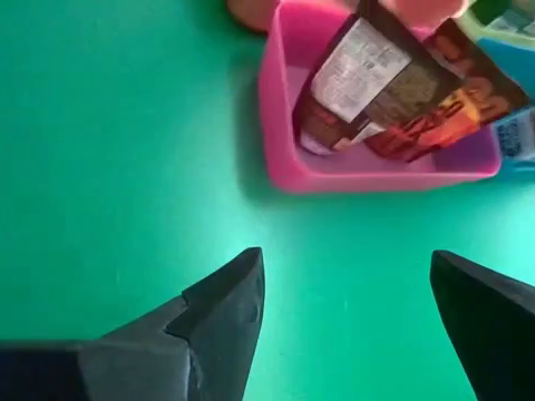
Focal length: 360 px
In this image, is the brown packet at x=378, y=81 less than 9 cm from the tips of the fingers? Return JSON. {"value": false}
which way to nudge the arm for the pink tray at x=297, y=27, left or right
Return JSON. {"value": "left"}
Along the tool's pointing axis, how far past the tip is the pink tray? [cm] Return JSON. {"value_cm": 19.2}
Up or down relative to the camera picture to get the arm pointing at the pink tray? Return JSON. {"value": "up"}
